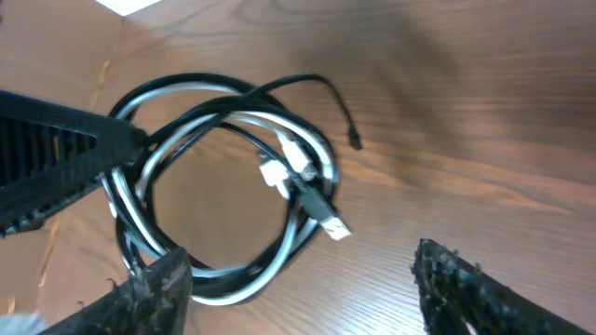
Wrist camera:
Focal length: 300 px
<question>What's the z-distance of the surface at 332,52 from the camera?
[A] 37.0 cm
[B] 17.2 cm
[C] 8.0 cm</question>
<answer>[A]</answer>
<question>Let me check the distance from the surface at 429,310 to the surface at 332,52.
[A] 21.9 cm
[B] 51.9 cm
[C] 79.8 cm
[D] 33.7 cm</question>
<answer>[D]</answer>
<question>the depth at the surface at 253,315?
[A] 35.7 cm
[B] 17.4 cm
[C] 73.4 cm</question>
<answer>[A]</answer>
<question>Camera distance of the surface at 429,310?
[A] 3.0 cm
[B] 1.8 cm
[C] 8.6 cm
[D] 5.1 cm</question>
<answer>[C]</answer>
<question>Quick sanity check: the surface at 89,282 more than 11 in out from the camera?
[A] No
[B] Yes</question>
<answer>[B]</answer>
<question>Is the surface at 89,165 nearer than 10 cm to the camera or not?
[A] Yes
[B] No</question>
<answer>[B]</answer>
